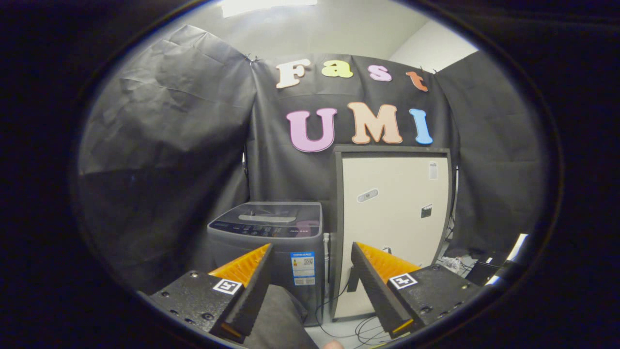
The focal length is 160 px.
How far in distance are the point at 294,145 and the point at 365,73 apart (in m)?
0.59

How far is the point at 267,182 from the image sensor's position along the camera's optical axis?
25.25 inches

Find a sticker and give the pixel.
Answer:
[303, 267]

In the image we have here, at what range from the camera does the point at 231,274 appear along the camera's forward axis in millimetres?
81

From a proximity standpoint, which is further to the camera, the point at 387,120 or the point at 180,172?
the point at 387,120

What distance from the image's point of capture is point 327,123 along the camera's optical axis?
62.7 cm

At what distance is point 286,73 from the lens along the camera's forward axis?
60.0cm

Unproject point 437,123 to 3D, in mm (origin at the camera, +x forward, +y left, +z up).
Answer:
(613, -671, 356)

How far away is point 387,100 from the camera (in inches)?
23.92

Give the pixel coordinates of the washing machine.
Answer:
(269, 237)

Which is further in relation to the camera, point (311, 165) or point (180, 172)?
point (311, 165)

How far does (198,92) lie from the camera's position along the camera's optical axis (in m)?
0.35

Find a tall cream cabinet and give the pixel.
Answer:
(395,213)

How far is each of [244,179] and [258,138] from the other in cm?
20.5

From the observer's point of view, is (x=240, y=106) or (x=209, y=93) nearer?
(x=209, y=93)

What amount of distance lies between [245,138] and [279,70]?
0.44 meters

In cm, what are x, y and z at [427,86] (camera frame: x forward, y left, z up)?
(60.6, -70.2, 66.9)

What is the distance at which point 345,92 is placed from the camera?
2.008ft

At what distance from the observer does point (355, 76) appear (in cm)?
61.1

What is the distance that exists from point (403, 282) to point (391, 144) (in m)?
0.68
